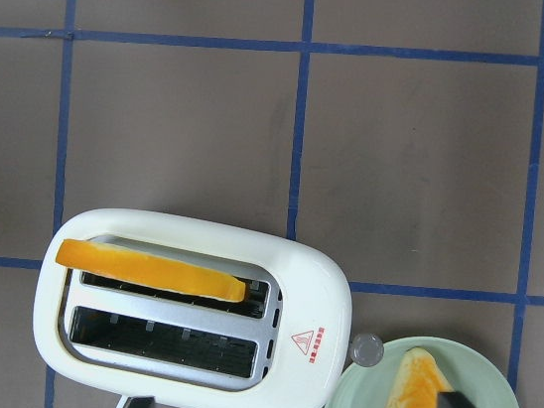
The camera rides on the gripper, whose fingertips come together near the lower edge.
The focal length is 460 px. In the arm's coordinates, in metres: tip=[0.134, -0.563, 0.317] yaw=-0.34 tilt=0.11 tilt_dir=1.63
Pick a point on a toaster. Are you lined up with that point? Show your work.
Toaster: pixel (262, 356)
Where the gripper would land: (287, 324)
Error right in the image ≈ -0.018 m
Error up in the image ≈ -0.022 m
Image right, in the arm's axes = (cos(yaw), sin(yaw)) = (cos(-0.34), sin(-0.34)) = (0.943, -0.333)
Image up, in the arm's axes = (-sin(yaw), cos(yaw)) = (0.333, 0.943)
Move = error right · image right + error up · image up = -0.018 · (0.943, -0.333) + (-0.022) · (0.333, 0.943) = (-0.024, -0.015) m
Target = tip + move = (0.134, -0.563) + (-0.024, -0.015) = (0.110, -0.578) m
Length of the move = √((-0.024)² + (-0.015)²) = 0.028 m
Lined up (within 0.02 m)? 0.028 ≥ 0.02, so no
